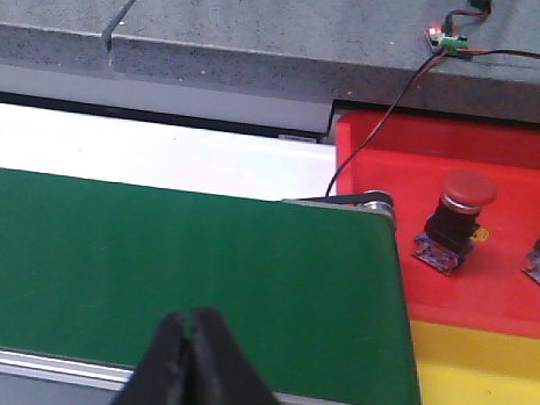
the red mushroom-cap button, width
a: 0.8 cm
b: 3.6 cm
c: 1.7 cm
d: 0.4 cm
b
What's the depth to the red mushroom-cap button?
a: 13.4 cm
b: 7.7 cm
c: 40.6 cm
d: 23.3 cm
c
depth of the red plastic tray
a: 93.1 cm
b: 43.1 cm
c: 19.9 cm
b
